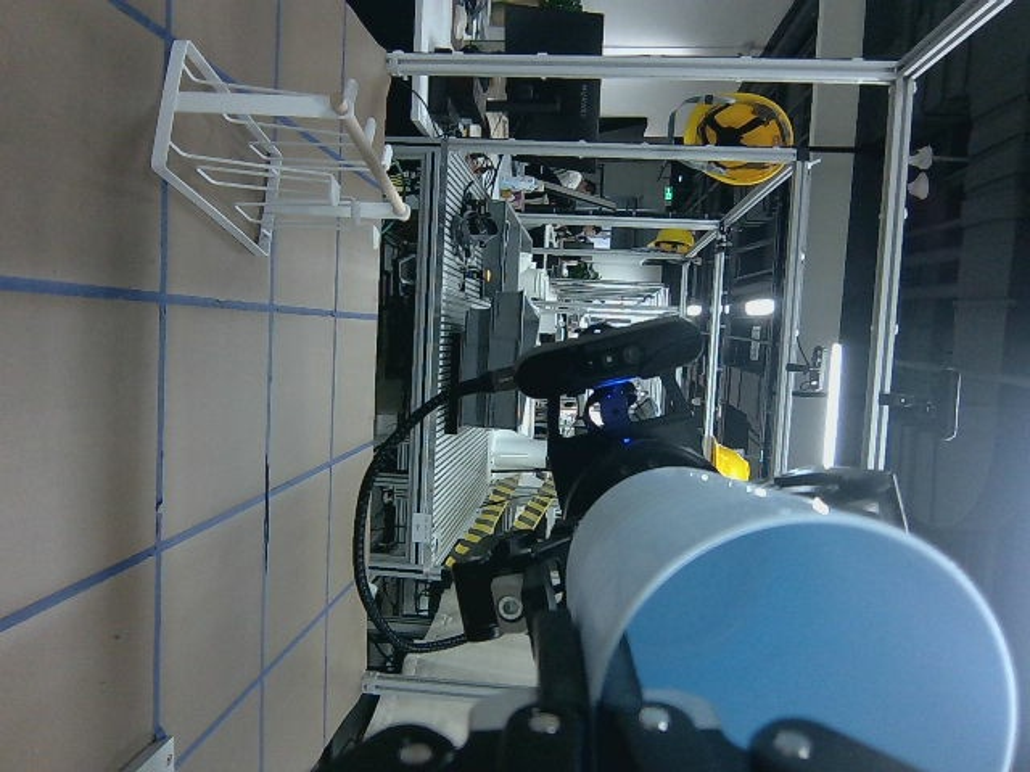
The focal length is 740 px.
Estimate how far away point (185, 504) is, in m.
0.766
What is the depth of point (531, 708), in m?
0.116
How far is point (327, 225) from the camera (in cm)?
105.5
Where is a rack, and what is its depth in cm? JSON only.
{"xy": [280, 161], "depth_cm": 90.5}
